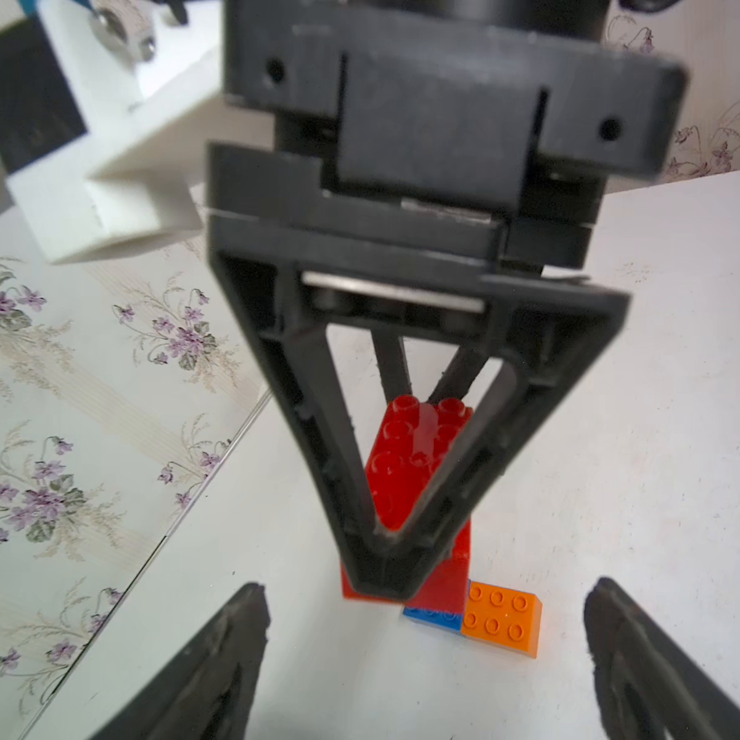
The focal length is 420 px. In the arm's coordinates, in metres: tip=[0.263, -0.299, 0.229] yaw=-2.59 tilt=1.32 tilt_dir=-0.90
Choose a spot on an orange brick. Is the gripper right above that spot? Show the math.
Orange brick: pixel (504, 612)
Where the gripper would land: (430, 599)
Error right in the image ≈ -0.043 m, after correcting for the viewing angle (in raw pixels, the point is right of the landing spot)
Error up in the image ≈ 0.064 m, after correcting for the viewing angle (in raw pixels, the point is below the landing spot)
Image right, in the arm's axes = (cos(yaw), sin(yaw)) = (cos(-2.59), sin(-2.59)) = (-0.852, -0.524)
Image up, in the arm's axes = (-sin(yaw), cos(yaw)) = (0.524, -0.852)
Move = error right × image right + error up × image up = -0.043 × (-0.852, -0.524) + 0.064 × (0.524, -0.852) = (0.070, -0.032) m
New position = tip + move = (0.263, -0.299) + (0.070, -0.032) = (0.333, -0.331) m
Distance to move = √(0.070² + (-0.032)²) = 0.077 m
Lined up (within 0.02 m)? 0.077 ≥ 0.02, so no
